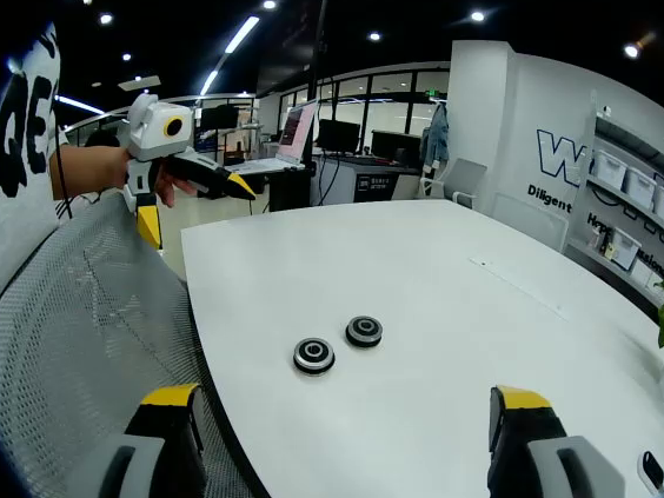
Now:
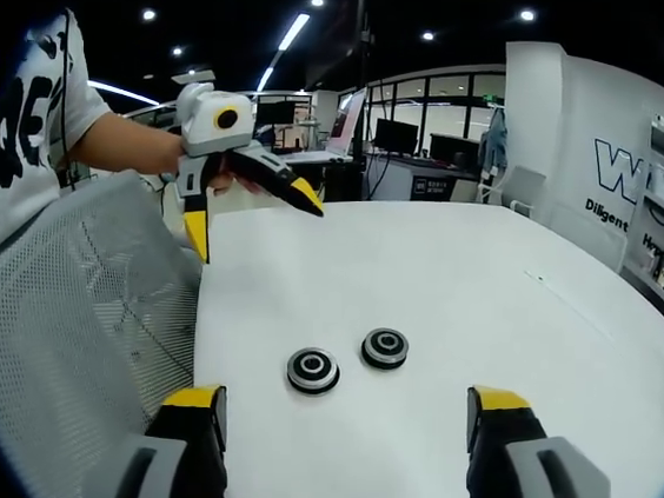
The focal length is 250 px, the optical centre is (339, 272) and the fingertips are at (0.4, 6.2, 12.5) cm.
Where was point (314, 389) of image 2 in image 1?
[317, 370]
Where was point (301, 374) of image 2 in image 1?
[306, 358]
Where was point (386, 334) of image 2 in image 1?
[364, 320]
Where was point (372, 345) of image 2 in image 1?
[354, 329]
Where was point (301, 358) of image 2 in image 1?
[305, 346]
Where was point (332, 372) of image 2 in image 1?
[329, 355]
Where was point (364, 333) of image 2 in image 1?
[346, 321]
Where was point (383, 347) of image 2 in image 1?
[363, 330]
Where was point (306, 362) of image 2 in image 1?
[309, 348]
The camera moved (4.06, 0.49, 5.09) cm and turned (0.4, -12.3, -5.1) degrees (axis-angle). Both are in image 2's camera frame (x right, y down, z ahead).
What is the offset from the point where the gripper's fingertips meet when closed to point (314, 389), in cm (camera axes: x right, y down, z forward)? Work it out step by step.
Same point in image 1: (317, 370)
Lens distortion: small
Corrected for the turn = (317, 370) rotated by (-0.4, 12.3, 5.1) degrees = (362, 372)
Disparity in x = 362 - 314 = 48 px
Pixels from centre = 362 - 339 = 23 px
Depth = (focal length * move right - pixels from centre * move ahead) / disparity = (250 * 4.06 - 23 * 5.09) / 48 = (1015 - 117.07) / 48 = 897.93 / 48 = 18.7 cm
Right of the camera: about -2.0 cm
Down from the camera: about 9.6 cm
Offset = (right, down, depth) - fingertips = (-2.0, 9.6, 18.7) - (0.4, 6.2, 12.5) = (-2.4, 3.4, 6.2) cm
Would closing now pinch that exact spot? no
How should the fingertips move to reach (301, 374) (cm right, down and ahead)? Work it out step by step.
Same point in image 1: (306, 358)
Lens distortion: small
Corrected for the turn = (306, 358) rotated by (-0.4, 12.3, 5.1) degrees = (352, 358)
Disparity in x = 352 - 301 = 51 px
Pixels from centre = 352 - 339 = 13 px
Depth = (focal length * move right - pixels from centre * move ahead) / disparity = (250 * 4.06 - 13 * 5.09) / 51 = (1015 - 66.17) / 51 = 948.83 / 51 = 18.6 cm
Right of the camera: about -3.0 cm
Down from the camera: about 8.2 cm
Offset = (right, down, depth) - fingertips = (-3.0, 8.2, 18.6) - (0.4, 6.2, 12.5) = (-3.4, 2.0, 6.1) cm
Would closing now pinch that exact spot? no
